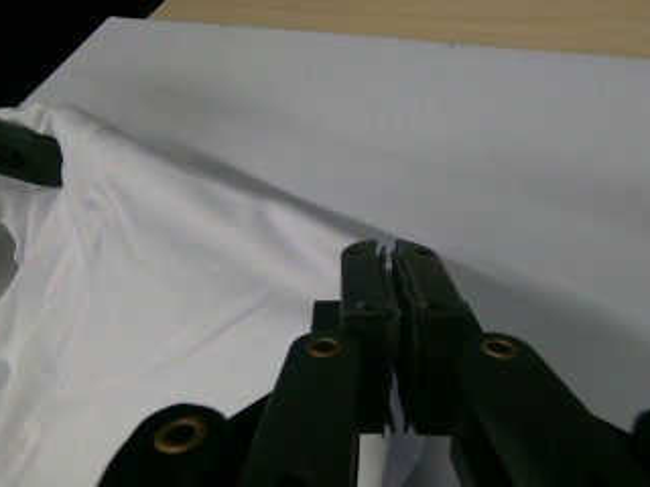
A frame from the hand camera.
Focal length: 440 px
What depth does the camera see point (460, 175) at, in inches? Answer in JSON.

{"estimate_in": 6.7}

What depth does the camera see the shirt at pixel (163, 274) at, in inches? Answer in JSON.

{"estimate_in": 7.1}

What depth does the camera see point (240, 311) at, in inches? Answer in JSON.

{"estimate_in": 6.2}

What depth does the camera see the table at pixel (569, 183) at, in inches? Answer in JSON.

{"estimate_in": 5.8}

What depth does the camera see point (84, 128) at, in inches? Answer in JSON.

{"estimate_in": 7.8}

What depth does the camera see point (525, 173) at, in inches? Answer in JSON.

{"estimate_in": 6.2}

